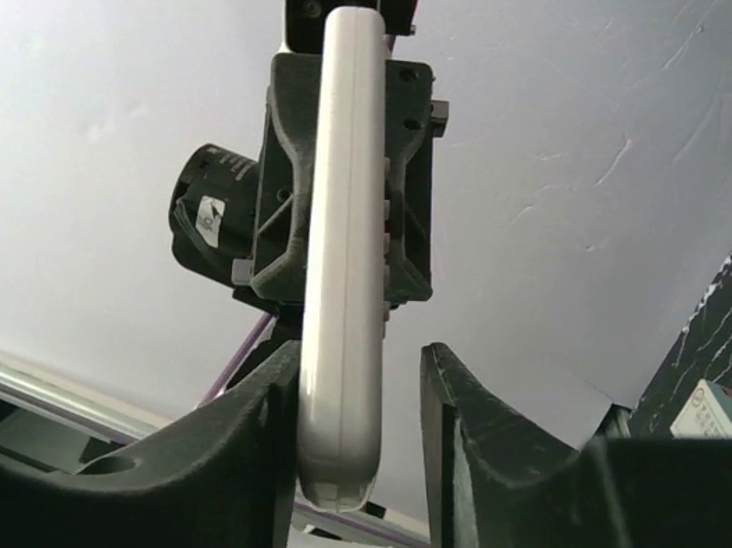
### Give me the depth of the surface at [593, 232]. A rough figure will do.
about 65 cm

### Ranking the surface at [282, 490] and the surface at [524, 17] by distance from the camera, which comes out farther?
the surface at [524, 17]

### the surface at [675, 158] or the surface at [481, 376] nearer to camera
the surface at [675, 158]

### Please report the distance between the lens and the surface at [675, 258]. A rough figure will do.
about 64 cm

